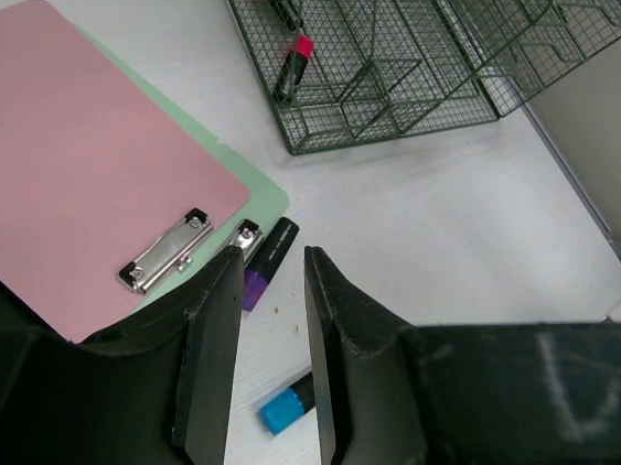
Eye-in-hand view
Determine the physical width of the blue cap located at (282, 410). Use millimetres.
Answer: Approx. 35 mm
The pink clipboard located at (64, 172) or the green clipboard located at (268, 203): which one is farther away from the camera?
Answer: The green clipboard
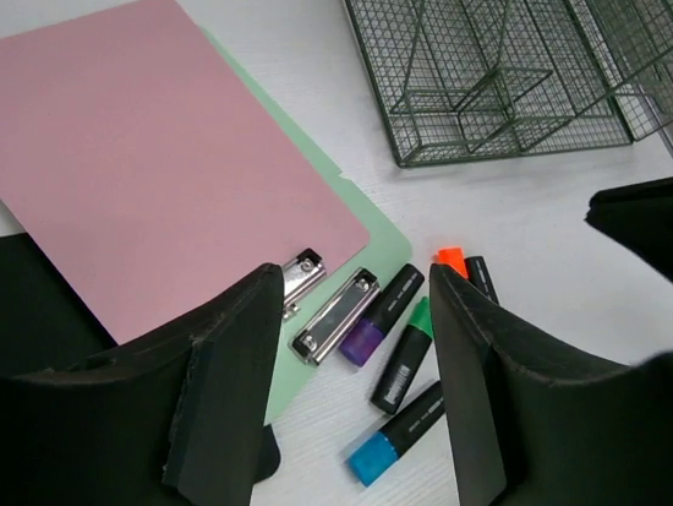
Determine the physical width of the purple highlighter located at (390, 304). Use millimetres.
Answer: Approx. 25 mm
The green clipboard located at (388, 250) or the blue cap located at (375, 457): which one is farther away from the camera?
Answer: The green clipboard
